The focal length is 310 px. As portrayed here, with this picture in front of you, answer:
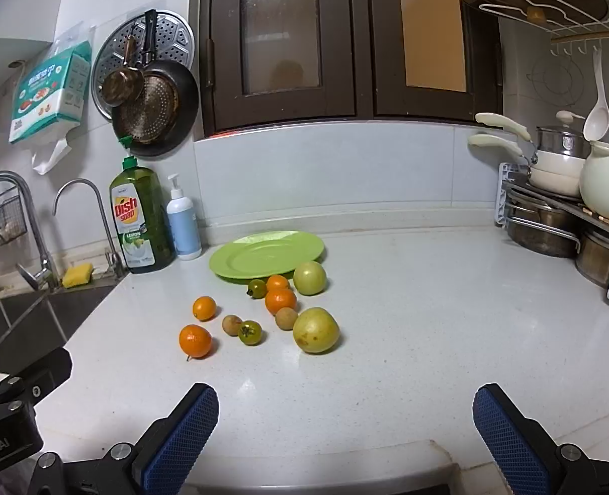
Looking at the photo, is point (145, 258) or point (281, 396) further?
point (145, 258)

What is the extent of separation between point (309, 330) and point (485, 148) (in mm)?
632

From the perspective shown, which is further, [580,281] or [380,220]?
[380,220]

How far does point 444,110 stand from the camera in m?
0.673

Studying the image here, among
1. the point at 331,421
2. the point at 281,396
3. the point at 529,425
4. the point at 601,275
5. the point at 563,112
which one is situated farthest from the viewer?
the point at 563,112

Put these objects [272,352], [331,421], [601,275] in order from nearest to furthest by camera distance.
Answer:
[331,421], [272,352], [601,275]

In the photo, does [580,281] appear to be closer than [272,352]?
No

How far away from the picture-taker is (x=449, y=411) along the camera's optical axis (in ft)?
0.750

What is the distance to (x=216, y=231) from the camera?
0.716 metres

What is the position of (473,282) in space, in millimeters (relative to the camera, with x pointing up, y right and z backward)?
(-51, 269, -440)

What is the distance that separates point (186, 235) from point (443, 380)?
1.840 feet

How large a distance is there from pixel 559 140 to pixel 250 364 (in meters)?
0.696

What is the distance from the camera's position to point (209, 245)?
0.727 meters

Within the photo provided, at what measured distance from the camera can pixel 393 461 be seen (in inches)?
7.60

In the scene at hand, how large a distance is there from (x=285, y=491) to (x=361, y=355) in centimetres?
17.3

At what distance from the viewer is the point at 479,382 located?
0.833ft

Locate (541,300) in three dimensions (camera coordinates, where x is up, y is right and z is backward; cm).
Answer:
(-6.9, 36.2, -37.0)

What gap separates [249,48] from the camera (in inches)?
25.41

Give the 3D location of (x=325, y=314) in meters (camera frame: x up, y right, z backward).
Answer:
(-0.071, 0.022, -0.328)

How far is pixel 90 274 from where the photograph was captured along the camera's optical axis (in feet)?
2.239

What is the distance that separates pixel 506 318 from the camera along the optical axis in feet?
1.127

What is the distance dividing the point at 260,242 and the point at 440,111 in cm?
54.0

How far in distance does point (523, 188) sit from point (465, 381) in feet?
1.643
